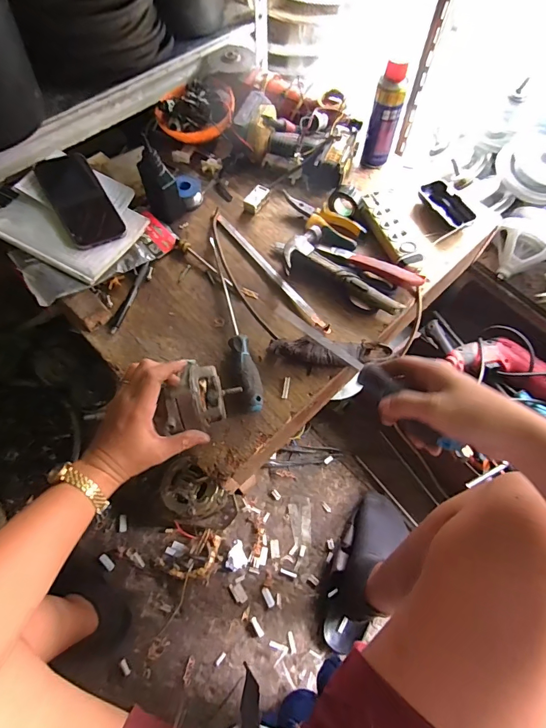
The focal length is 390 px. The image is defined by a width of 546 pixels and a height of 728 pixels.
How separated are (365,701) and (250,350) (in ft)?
1.351

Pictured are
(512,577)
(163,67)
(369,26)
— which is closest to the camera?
(512,577)

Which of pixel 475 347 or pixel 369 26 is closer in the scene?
pixel 475 347

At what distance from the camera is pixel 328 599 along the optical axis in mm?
695

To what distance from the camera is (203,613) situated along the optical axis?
0.698 m

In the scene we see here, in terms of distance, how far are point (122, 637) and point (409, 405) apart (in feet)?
2.248

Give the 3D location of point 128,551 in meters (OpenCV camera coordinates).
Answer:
(-0.279, 0.361, 0.754)

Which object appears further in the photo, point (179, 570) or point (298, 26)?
point (298, 26)

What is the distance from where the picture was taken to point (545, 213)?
0.725m

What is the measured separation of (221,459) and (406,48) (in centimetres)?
92.6

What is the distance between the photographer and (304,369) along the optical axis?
0.557 m

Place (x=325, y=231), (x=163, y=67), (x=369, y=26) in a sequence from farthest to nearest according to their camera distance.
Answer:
(x=369, y=26) > (x=163, y=67) > (x=325, y=231)

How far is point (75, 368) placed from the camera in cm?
83.9

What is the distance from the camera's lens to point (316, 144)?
704 millimetres

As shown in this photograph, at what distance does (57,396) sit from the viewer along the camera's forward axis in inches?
31.89

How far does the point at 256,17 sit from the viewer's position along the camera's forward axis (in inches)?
30.23

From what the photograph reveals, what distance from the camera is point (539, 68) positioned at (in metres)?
0.724

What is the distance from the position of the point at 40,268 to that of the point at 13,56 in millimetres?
295

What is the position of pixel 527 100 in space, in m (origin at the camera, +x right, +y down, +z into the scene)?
(0.490, -0.506, 0.750)

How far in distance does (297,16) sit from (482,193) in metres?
0.561

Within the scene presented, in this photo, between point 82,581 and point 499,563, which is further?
point 82,581

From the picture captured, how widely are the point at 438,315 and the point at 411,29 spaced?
592 millimetres

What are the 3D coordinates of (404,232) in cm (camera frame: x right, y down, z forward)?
(21.2, -21.3, 63.0)
